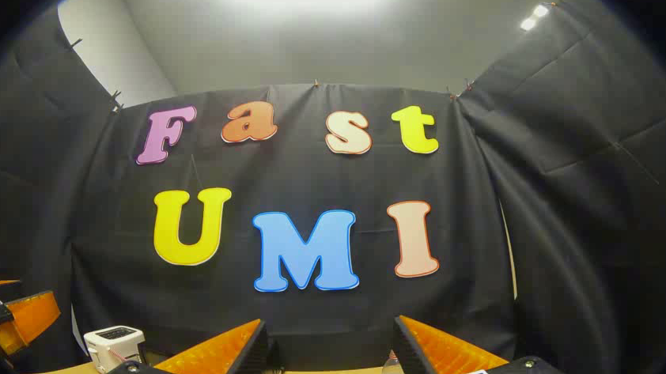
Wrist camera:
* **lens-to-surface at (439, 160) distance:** 96 cm.
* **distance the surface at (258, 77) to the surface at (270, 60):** 29 cm.
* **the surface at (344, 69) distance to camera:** 227 cm.
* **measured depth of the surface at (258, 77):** 234 cm.
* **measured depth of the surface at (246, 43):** 186 cm.
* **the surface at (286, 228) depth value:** 78 cm.
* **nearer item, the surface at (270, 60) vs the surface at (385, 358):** The surface at (385, 358).
